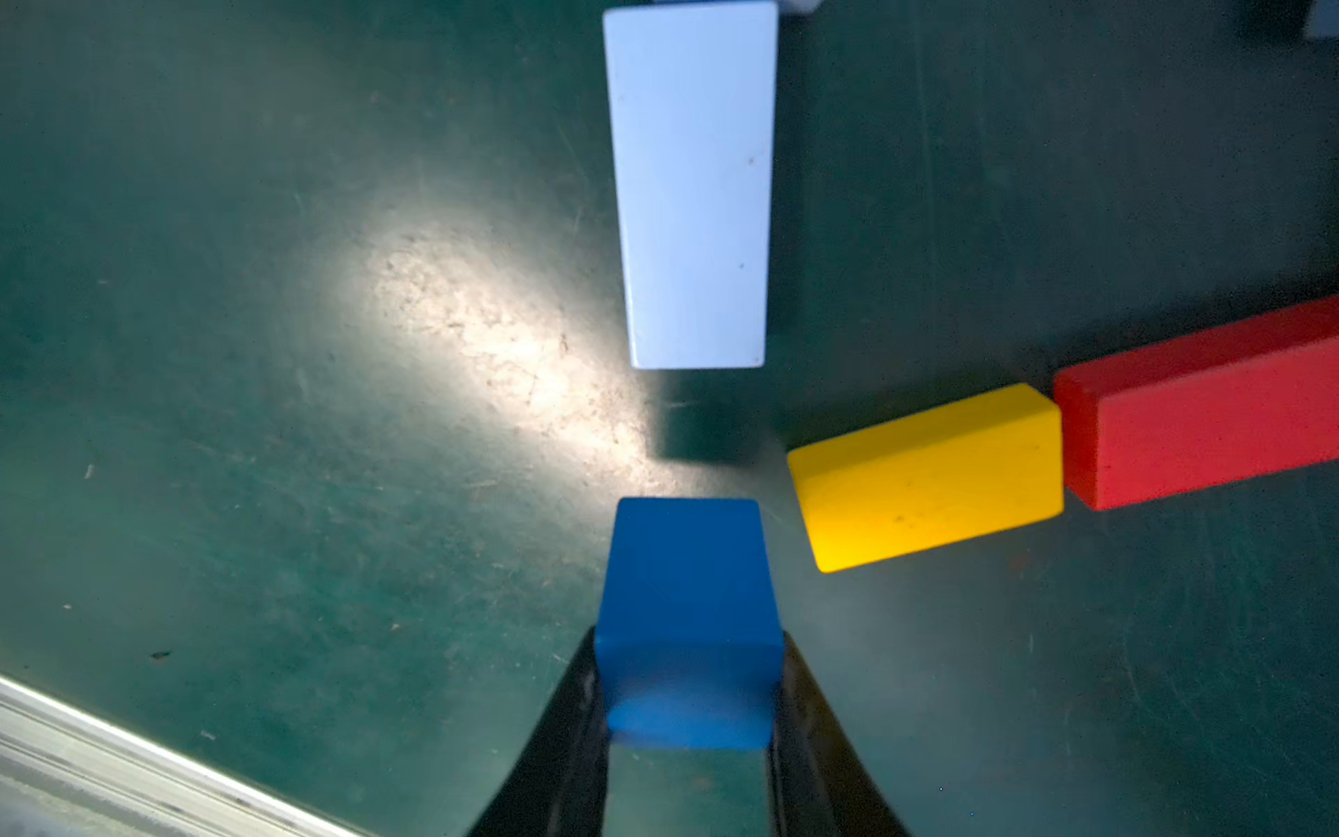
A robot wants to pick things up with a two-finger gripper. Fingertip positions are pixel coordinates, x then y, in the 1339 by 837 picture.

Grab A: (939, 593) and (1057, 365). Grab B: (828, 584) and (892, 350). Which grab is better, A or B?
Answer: B

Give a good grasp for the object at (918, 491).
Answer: [[894, 324], [925, 587]]

